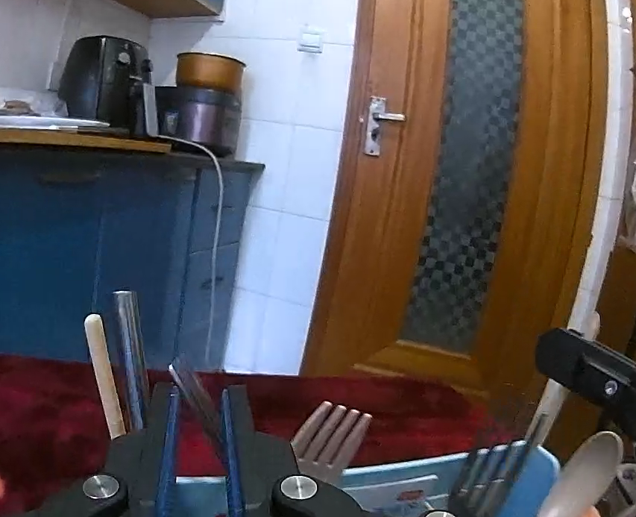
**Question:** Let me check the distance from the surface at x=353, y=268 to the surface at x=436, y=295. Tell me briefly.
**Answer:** approx 0.28m

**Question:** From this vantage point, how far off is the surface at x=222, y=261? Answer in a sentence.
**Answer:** It's roughly 1.44m from the lens.

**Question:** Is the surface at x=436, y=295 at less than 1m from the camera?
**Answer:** No

